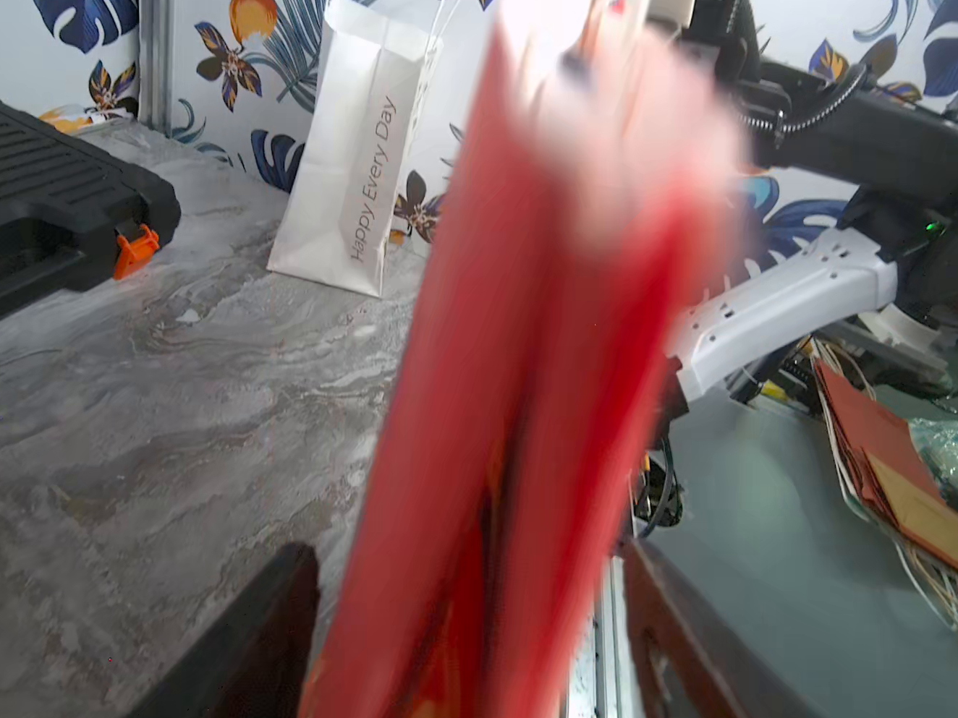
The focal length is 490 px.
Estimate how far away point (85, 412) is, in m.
0.372
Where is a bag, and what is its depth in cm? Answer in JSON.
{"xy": [378, 54], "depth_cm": 50.5}
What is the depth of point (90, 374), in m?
0.397
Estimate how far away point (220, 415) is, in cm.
41.3
